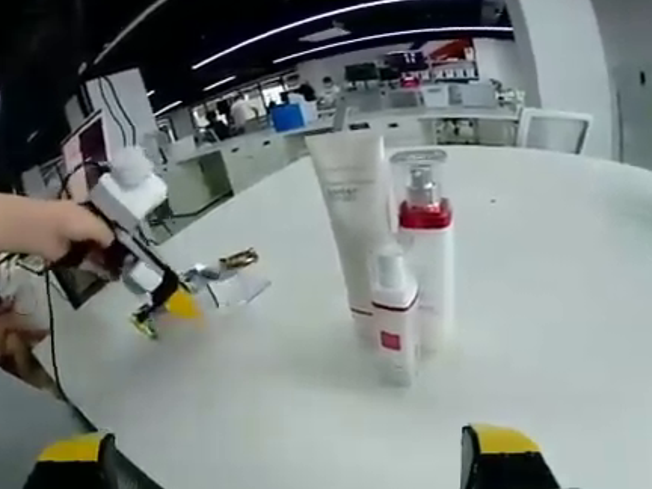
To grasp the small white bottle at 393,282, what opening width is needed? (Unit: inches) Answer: 1.1
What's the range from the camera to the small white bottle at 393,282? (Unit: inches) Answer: 7.7
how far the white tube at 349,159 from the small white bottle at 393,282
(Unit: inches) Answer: 3.7
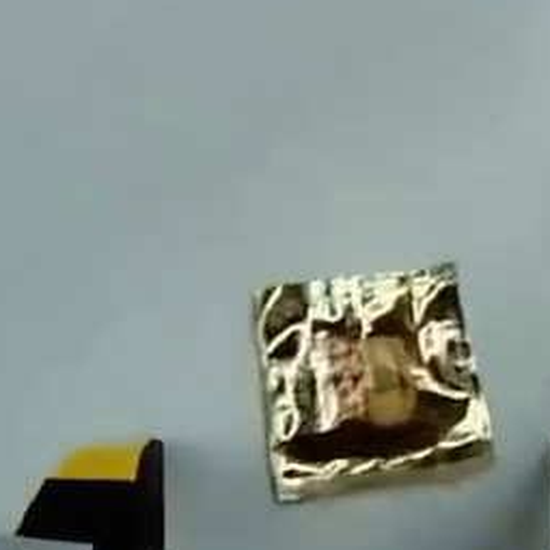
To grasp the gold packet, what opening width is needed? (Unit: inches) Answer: 2.5
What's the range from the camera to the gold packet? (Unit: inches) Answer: 5.2
